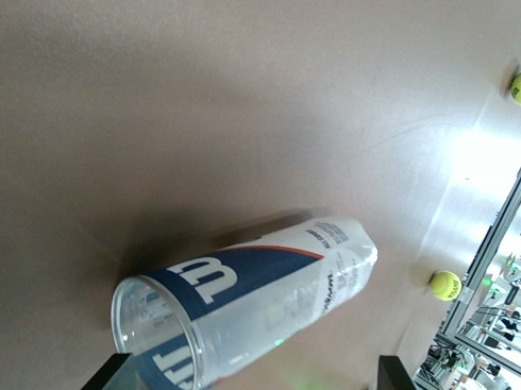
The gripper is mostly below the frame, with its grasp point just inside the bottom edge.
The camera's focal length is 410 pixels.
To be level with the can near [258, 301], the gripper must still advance 74 mm.
